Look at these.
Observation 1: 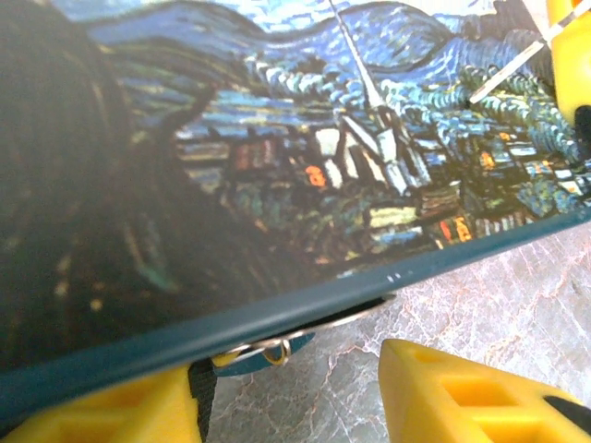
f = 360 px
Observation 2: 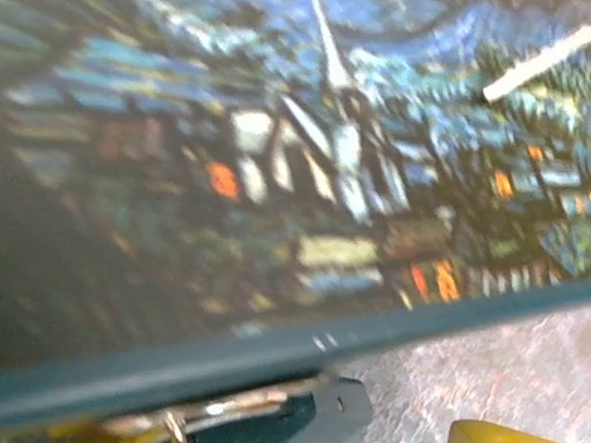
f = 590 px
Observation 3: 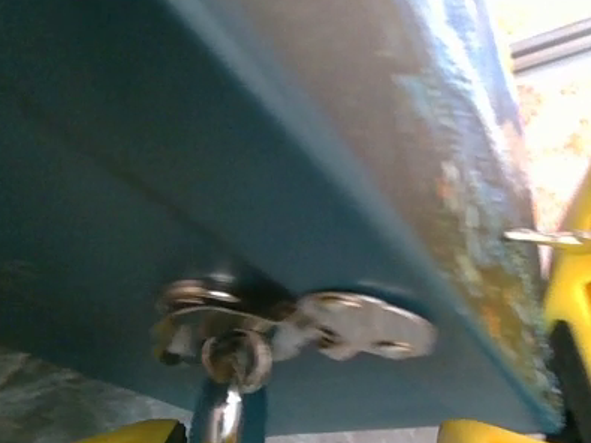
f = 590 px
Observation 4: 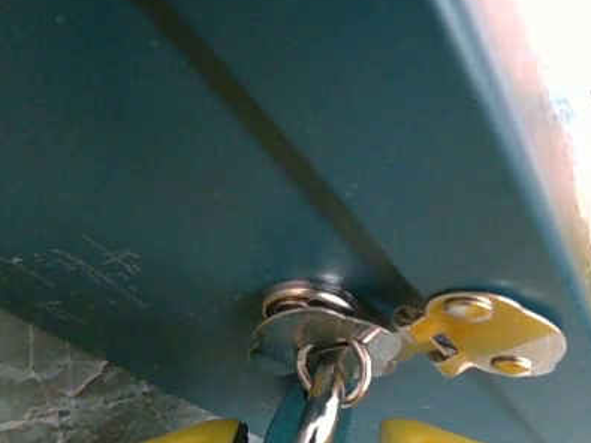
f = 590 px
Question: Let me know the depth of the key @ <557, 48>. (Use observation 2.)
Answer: Close to 7.9 cm.

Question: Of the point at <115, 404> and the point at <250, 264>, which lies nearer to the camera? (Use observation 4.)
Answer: The closer one is the point at <250, 264>.

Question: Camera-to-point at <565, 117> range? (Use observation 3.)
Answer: 69.9 cm.

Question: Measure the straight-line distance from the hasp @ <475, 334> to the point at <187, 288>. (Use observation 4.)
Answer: That's roughly 3.3 cm.

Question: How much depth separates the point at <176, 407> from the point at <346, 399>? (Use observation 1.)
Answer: Depth difference is 4.7 cm.

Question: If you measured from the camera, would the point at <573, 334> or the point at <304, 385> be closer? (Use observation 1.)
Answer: I'd say the point at <304, 385>.

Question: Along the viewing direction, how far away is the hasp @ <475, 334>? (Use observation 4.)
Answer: 6.3 cm or so.

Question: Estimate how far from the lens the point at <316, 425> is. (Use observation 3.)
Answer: Roughly 12.3 cm.

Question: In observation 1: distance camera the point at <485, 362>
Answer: Close to 14.7 cm.

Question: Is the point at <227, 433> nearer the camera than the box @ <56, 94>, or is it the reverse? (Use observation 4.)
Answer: The nearer one is the box @ <56, 94>.

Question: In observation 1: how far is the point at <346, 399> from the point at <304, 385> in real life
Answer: They're about 1.6 cm apart.

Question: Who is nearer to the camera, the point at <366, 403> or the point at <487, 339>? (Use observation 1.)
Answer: The nearer one is the point at <366, 403>.

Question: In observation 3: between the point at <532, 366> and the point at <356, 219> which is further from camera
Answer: The point at <532, 366> is more distant.

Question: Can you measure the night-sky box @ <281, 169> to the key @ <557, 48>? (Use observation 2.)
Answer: Straight line: 5.0 cm.

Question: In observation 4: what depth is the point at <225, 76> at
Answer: 4.1 cm or so.

